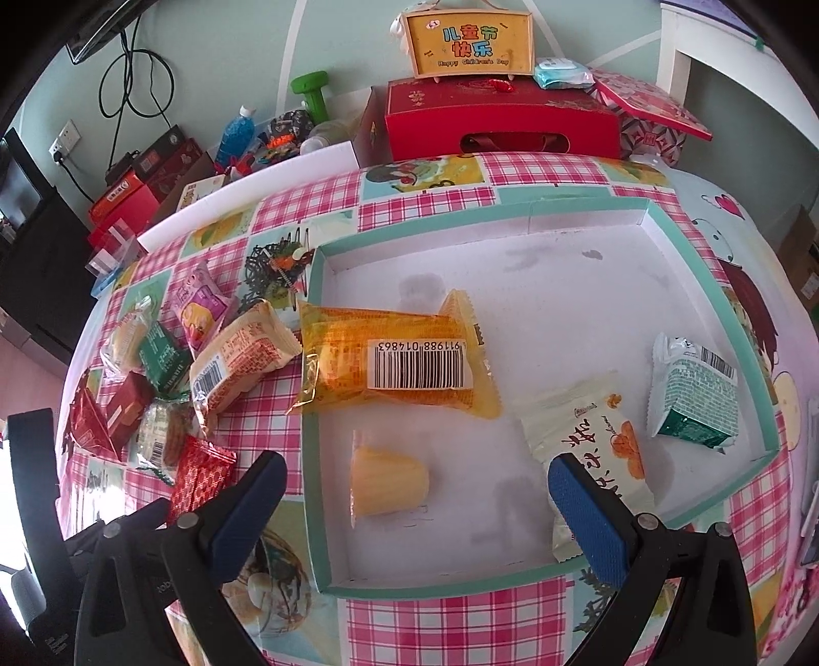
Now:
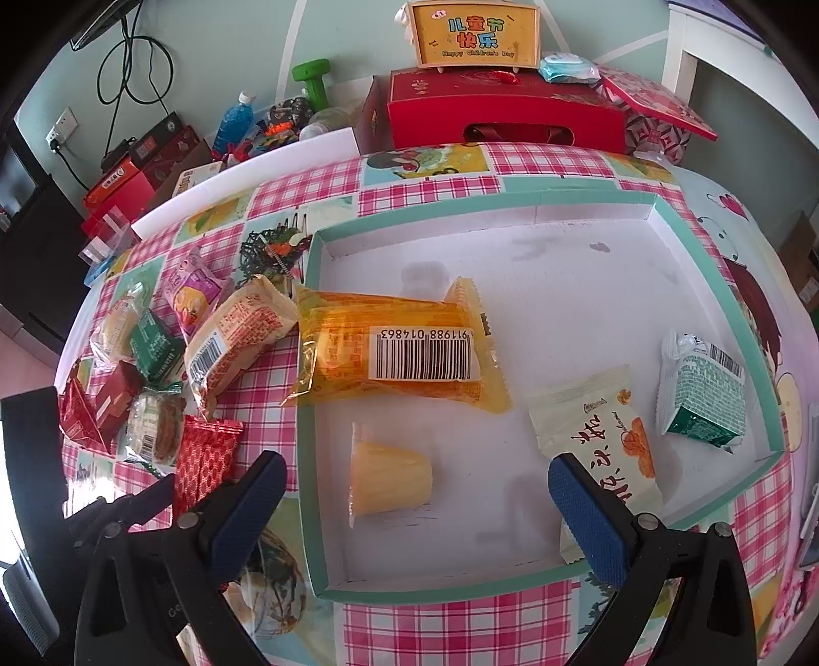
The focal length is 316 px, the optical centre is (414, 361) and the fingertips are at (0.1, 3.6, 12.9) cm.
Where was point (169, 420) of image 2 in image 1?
[179, 428]
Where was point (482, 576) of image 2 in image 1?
[477, 574]
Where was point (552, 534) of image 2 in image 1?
[543, 534]
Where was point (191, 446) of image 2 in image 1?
[188, 466]
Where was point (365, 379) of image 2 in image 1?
[364, 389]
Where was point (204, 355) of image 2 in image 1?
[206, 377]
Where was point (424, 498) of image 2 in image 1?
[420, 501]
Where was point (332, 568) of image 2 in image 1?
[336, 567]
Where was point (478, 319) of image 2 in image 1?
[472, 330]
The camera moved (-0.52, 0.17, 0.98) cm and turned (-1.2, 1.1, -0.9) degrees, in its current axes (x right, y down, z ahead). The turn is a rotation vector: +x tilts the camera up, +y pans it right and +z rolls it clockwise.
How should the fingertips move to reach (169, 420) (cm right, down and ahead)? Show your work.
In image 1: (179, 428)
Lens distortion: too large to triangulate
Depth ≈ 18.7 cm
Right of the camera ≈ -19.0 cm
Down from the camera ≈ 4.6 cm
From the fingertips = (right, down, depth) - fingertips = (-19.0, 4.6, 18.7) - (0.1, 3.6, 12.9) = (-19.1, 1.0, 5.8) cm
Between the fingers? no
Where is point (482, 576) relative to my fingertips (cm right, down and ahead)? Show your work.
In image 1: (477, 574)
Lens distortion: too large to triangulate
Depth ≈ 12.8 cm
Right of the camera ≈ 3.4 cm
Down from the camera ≈ 10.7 cm
From the fingertips = (right, down, depth) - fingertips = (3.4, 10.7, 12.8) - (0.1, 3.6, 12.9) = (3.3, 7.1, -0.1) cm
Between the fingers? no
